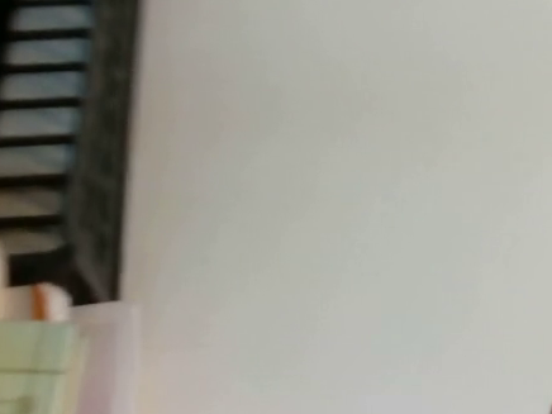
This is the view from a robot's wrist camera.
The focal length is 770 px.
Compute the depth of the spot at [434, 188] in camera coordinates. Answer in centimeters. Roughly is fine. 42 cm.
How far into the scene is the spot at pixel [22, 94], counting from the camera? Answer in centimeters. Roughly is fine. 42 cm.
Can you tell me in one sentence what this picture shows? It is a blurry view of a large plain pale surface, with a dark barred structure at the upper left and a light green object at the lower left.
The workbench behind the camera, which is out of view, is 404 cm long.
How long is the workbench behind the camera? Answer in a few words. 404 cm
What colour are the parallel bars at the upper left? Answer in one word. Black
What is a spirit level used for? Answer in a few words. Checking surfaces are level or plumb
